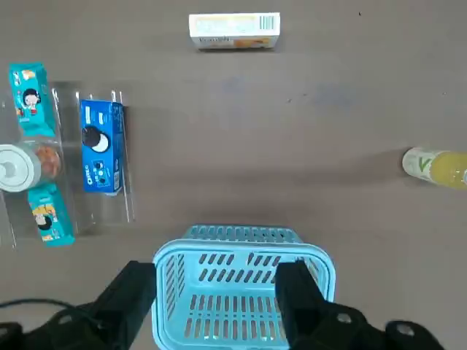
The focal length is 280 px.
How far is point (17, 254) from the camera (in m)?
0.670
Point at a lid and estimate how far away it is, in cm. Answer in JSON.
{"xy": [14, 168], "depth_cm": 45.1}
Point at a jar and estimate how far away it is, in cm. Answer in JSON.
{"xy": [44, 161], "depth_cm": 48.3}
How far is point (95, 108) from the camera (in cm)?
52.1
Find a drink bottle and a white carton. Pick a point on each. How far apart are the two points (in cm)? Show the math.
Drink bottle: at (438, 165), depth: about 50.8 cm
White carton: at (234, 31), depth: about 48.6 cm
Gap in the image plane: about 43.6 cm
Depth gap = 50.8 - 48.6 = 2.2 cm
Straight-line distance = sqrt(gap in the image plane^2 + depth gap^2) = sqrt(43.6^2 + 2.2^2) = 43.7 cm
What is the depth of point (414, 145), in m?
0.615
